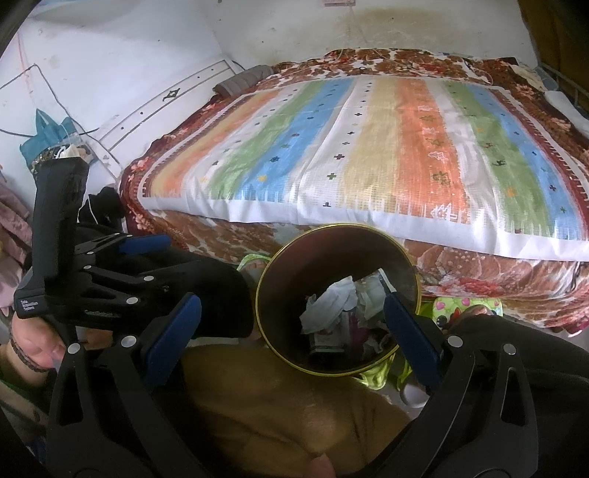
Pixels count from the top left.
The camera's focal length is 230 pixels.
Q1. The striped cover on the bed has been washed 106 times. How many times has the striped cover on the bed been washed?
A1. The striped cover has been washed 106 times.

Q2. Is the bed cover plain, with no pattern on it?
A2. No

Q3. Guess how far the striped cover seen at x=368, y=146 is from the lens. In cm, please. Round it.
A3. 42 centimetres

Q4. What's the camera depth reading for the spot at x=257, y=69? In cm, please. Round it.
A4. 120 centimetres

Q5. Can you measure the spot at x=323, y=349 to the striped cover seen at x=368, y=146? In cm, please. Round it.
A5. 42 centimetres

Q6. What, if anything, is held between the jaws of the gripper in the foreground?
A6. Nothing

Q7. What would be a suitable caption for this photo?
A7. A gripper faces a round bin with crumpled litter inside, in front of a bed with a colorful cover.

